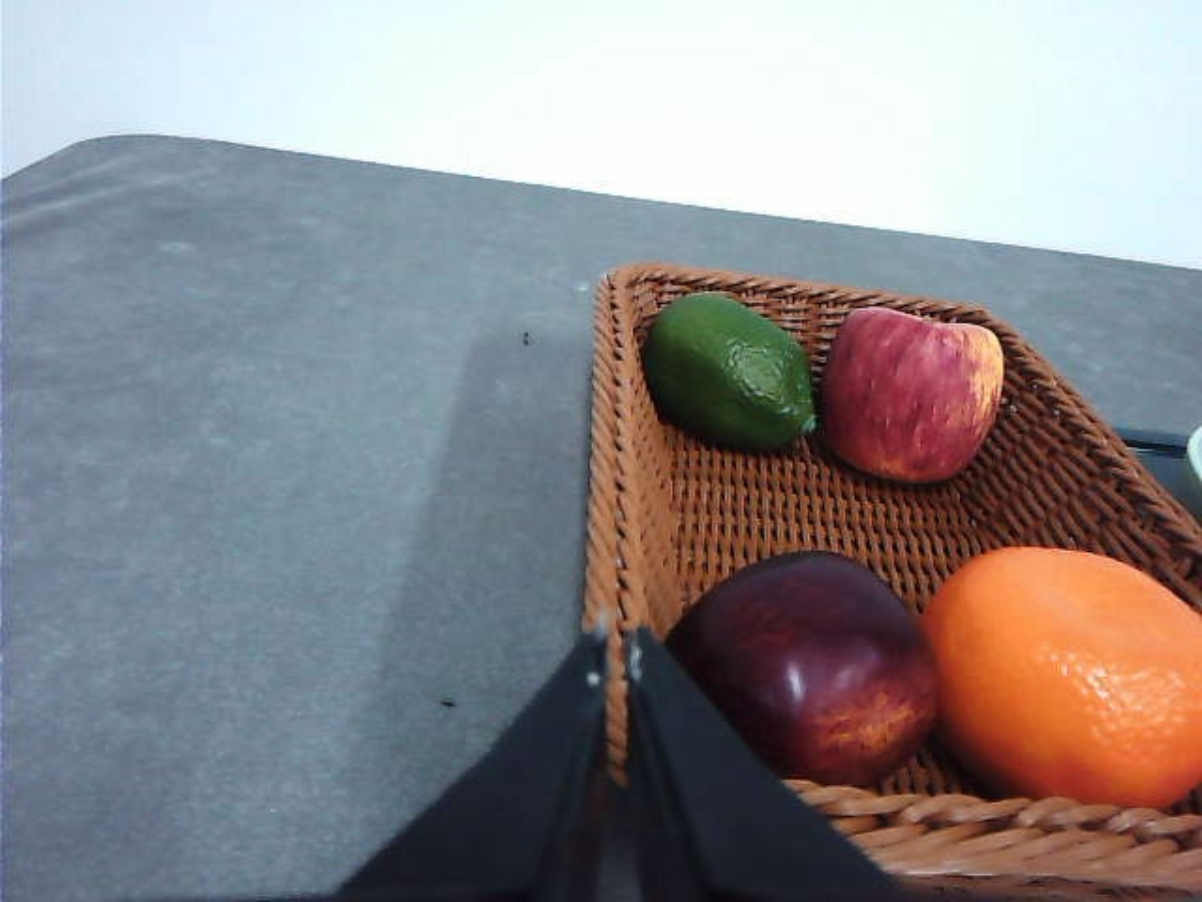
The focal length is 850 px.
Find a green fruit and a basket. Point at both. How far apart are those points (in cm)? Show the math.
Green fruit: at (727, 374), depth ≈ 34.9 cm
Basket: at (682, 508), depth ≈ 33.6 cm
Gap in the image plane ≈ 5.7 cm
Depth gap = 34.9 - 33.6 = 1.3 cm
Straight-line distance = √(gap in the image plane² + depth gap²) = √(5.7² + 1.3²) = 5.8 cm
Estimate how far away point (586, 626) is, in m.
0.204
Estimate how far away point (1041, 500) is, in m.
0.331
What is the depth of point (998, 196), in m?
0.716
